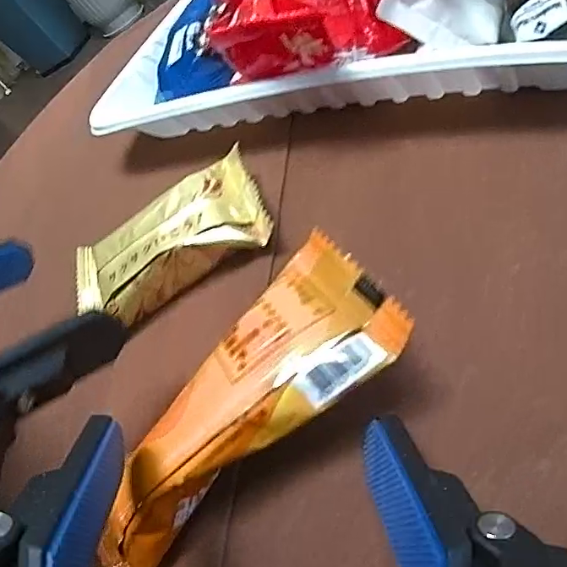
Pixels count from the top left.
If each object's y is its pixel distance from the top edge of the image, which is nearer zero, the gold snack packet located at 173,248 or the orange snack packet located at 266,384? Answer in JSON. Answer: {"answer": "the gold snack packet"}
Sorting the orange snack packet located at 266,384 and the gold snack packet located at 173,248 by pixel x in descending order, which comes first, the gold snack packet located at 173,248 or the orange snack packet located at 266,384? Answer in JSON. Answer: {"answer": "the orange snack packet"}
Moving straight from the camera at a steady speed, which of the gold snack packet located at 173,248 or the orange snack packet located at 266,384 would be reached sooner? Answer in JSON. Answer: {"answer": "the orange snack packet"}
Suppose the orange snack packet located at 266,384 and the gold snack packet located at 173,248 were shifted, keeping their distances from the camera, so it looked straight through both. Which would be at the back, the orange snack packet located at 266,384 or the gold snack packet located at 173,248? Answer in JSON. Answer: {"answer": "the gold snack packet"}
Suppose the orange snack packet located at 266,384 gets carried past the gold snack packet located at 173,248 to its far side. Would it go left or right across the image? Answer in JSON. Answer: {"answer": "left"}
